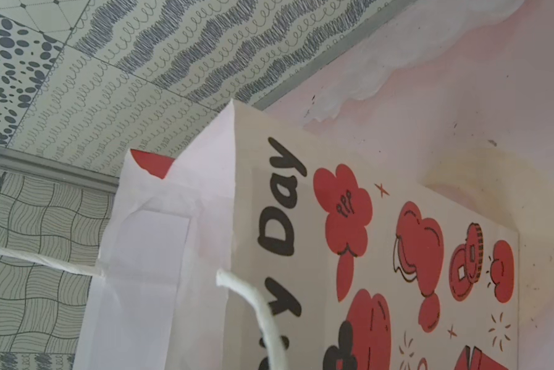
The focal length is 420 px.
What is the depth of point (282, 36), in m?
0.56
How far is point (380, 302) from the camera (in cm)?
19.7
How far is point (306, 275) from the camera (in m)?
0.16
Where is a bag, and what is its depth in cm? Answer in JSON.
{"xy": [381, 270], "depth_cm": 20.2}
